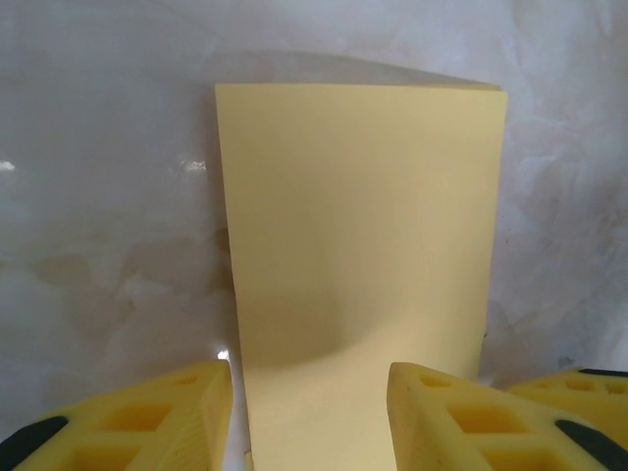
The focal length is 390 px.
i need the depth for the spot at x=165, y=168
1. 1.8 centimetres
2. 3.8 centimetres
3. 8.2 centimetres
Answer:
3.
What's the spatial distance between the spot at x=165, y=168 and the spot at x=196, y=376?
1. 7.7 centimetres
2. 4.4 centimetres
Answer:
2.
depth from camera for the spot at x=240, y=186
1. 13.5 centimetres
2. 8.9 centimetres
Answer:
2.
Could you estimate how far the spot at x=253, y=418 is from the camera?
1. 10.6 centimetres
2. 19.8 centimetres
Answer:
1.
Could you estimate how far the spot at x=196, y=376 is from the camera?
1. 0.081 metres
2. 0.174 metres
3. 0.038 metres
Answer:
1.
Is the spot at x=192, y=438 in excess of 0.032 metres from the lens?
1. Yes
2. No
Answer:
1.
